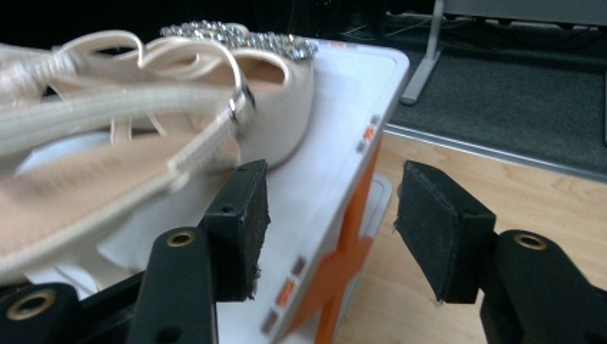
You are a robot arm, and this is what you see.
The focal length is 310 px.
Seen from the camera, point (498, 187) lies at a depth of 355 mm.
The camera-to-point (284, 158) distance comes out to 186 mm.
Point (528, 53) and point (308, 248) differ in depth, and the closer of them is point (308, 248).
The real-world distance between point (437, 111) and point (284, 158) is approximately 1372 mm.
